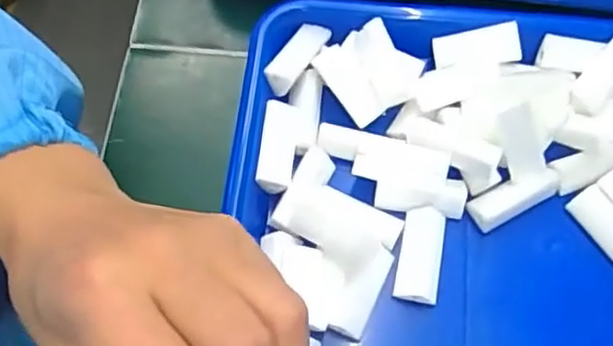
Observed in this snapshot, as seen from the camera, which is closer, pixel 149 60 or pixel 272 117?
pixel 272 117

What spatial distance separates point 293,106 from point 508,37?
0.12 m

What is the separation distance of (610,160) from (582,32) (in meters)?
0.07

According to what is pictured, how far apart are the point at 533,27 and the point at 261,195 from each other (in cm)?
17.4

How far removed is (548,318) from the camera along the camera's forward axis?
1.060 ft

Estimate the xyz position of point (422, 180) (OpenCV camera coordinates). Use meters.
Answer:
(0.056, 0.004, 0.323)

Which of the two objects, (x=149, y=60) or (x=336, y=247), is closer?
(x=336, y=247)

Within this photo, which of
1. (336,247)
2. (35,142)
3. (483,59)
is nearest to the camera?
(35,142)

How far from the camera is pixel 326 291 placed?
0.31 m

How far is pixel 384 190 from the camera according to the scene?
0.33m

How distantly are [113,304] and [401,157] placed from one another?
0.18m

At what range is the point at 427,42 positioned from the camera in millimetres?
372

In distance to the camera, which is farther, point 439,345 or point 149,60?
point 149,60

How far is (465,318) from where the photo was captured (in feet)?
1.05

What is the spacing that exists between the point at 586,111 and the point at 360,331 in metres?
0.16

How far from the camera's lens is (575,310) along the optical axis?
0.32 meters

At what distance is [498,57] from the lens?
0.36 meters

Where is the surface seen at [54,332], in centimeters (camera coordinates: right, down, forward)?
(-8.4, 5.3, 22.0)

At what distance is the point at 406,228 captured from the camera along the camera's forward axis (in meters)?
0.33

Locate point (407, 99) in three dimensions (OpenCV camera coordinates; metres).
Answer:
(0.053, -0.038, 0.346)

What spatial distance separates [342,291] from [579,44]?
187 mm

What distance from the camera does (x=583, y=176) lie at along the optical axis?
339mm

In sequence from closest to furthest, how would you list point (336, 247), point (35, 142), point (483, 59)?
point (35, 142), point (336, 247), point (483, 59)
